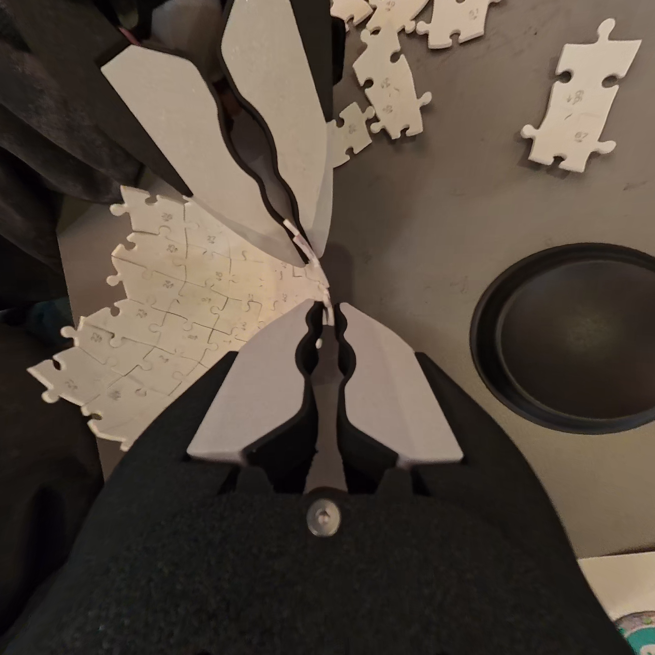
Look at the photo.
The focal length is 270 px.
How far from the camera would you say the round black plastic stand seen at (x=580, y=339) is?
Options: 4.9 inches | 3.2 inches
4.9 inches
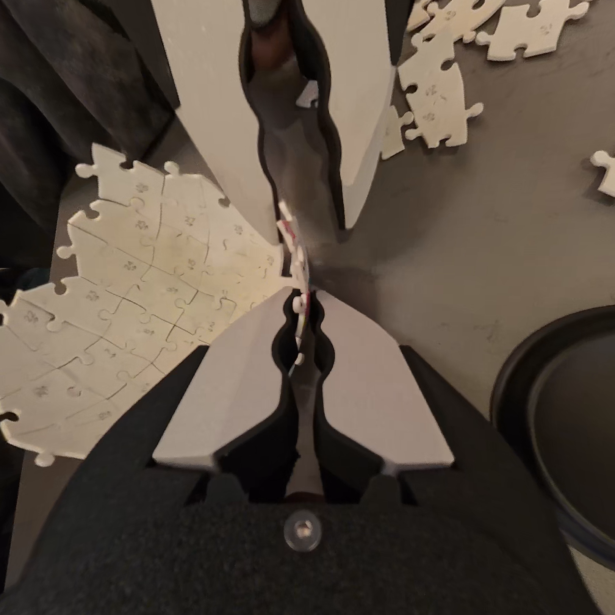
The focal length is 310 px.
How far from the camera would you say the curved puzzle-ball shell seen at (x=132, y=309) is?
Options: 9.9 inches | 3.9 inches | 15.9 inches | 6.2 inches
6.2 inches
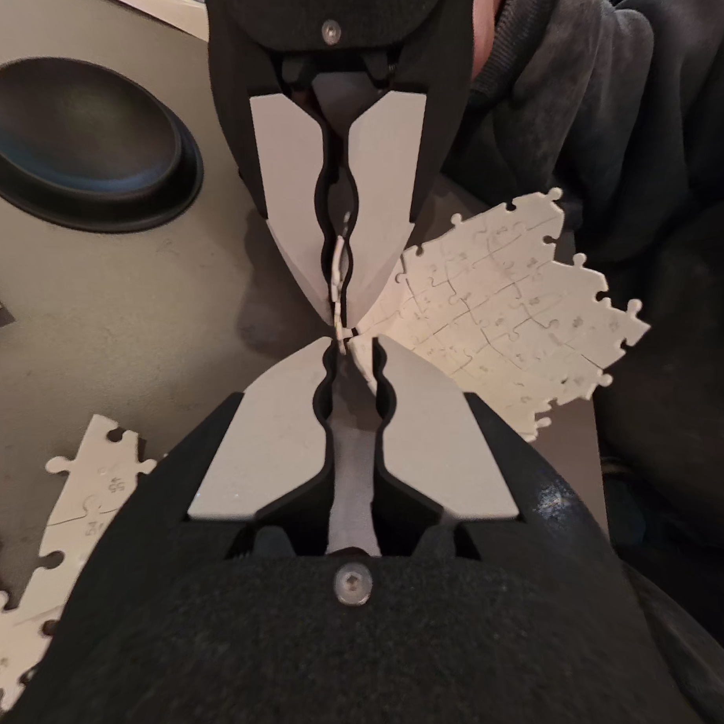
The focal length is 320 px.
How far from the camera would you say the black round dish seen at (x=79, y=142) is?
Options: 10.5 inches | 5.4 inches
5.4 inches
